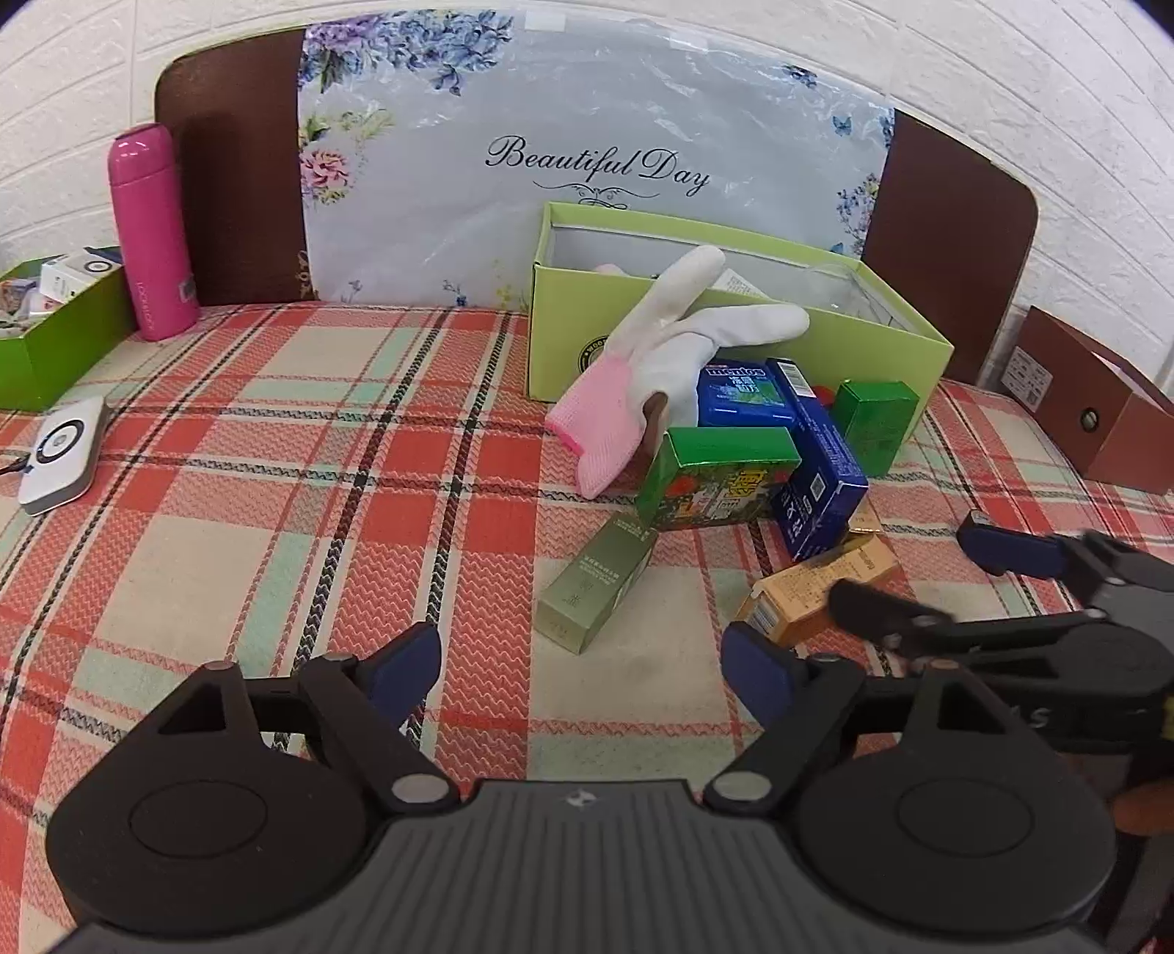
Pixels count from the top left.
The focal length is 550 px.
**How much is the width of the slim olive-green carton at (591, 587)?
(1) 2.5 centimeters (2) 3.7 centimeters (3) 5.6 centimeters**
(1)

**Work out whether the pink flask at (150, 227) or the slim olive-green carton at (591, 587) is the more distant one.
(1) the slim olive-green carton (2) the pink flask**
(2)

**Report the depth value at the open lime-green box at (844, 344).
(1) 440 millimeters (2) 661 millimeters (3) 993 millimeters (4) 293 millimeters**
(4)

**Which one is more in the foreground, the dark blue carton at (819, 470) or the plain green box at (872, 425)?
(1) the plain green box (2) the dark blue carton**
(2)

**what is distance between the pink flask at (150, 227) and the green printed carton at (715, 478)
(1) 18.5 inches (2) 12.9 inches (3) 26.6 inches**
(1)

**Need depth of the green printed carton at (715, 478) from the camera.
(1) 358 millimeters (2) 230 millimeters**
(2)

